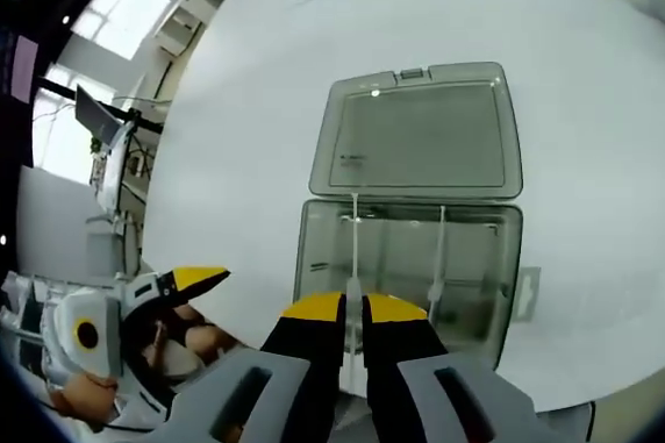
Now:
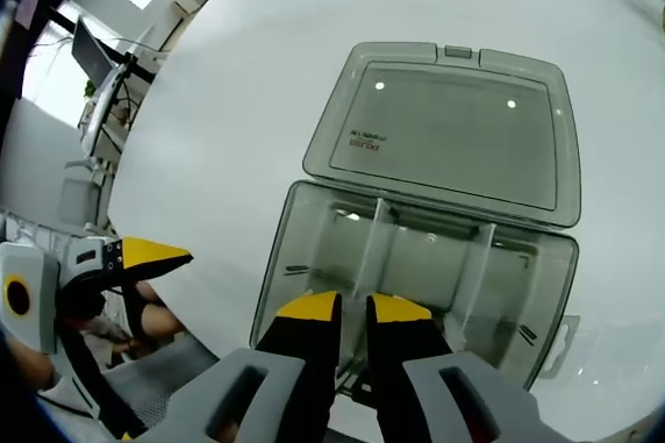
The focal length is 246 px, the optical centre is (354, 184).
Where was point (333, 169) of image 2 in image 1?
[332, 187]
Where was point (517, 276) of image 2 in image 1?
[490, 242]
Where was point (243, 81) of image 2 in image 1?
[248, 124]
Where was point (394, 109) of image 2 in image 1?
[370, 132]
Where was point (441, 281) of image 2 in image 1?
[429, 257]
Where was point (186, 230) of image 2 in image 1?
[224, 256]
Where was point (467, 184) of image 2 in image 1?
[430, 179]
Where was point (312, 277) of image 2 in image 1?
[332, 270]
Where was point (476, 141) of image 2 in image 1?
[433, 144]
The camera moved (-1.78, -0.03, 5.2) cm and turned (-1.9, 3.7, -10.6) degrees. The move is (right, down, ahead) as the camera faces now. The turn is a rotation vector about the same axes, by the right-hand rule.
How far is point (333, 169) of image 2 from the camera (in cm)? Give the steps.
In image 1: (332, 187)
Lens distortion: small
With the camera's turn undone = (332, 187) rotated by (1.9, -3.7, 10.6) degrees = (317, 173)
Shift in x = 317 - 333 = -16 px
Pixels from centre = 317 - 354 = -37 px
Depth = (focal length * move right - pixels from centre * move ahead) / shift = (246 * (-1.78) - (-37) * 5.2) / (-16) = (-437.88 - (-192.4)) / (-16) = -245.48 / (-16) = 15.3 cm
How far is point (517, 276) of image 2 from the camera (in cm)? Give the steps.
In image 1: (490, 242)
Lens distortion: too large to triangulate
Estimated depth ≈ 12.3 cm
